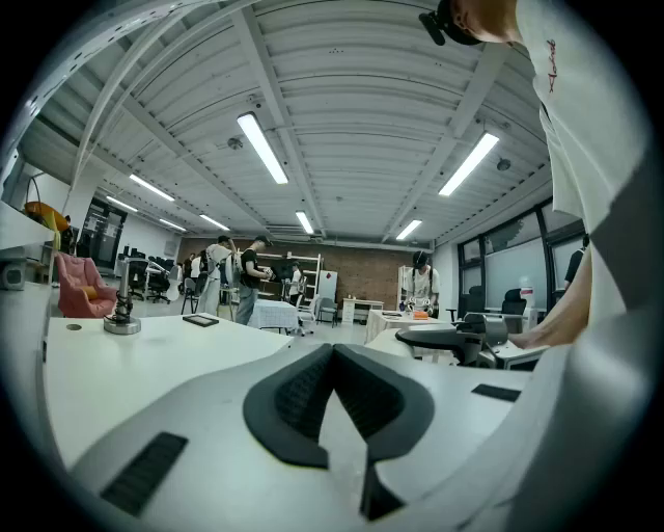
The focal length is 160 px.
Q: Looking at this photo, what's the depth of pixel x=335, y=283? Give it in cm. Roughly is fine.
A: 441 cm
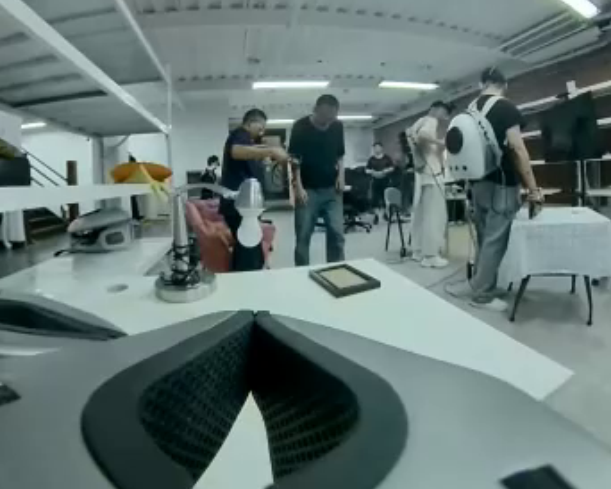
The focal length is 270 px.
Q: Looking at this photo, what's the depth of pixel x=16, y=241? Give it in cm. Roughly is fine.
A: 218 cm
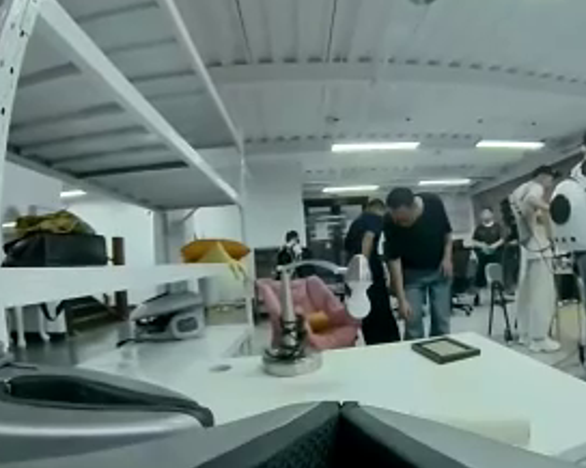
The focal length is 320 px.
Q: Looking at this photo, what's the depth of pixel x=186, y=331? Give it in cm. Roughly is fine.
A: 163 cm
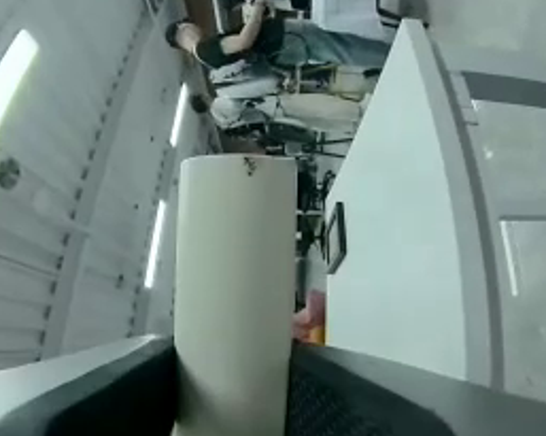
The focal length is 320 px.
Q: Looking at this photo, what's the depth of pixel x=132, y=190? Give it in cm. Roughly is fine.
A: 388 cm
